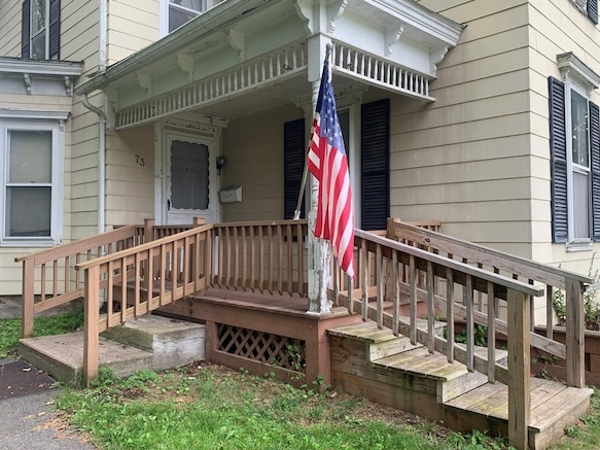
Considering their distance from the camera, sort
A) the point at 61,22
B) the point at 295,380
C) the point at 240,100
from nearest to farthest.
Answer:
the point at 295,380
the point at 240,100
the point at 61,22

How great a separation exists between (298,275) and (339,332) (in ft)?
2.10

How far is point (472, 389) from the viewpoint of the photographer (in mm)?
3575

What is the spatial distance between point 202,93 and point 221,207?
255 cm

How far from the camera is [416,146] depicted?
5410 millimetres

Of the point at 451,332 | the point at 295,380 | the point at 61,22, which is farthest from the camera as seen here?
the point at 61,22

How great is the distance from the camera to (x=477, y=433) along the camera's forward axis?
309 centimetres

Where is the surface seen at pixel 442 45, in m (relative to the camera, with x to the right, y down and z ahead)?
(1.51, -1.90, 5.11)

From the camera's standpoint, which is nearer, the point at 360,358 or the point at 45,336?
the point at 360,358

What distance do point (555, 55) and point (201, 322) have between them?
15.5ft

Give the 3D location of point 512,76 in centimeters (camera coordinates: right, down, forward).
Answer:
(207, -145, 472)

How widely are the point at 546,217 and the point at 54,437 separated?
4618mm

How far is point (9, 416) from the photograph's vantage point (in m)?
3.49

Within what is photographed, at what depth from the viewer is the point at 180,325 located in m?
5.08

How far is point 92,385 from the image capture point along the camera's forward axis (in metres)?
3.98

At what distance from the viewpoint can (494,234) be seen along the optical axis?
15.7 ft

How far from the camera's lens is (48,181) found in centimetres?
719

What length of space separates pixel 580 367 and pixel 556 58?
10.8 feet

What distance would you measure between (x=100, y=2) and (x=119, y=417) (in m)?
5.71

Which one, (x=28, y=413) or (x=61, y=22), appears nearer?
(x=28, y=413)

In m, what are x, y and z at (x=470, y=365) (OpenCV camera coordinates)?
(1.13, 0.93, 3.21)

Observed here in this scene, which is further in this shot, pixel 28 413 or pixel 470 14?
pixel 470 14

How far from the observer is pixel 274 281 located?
177 inches
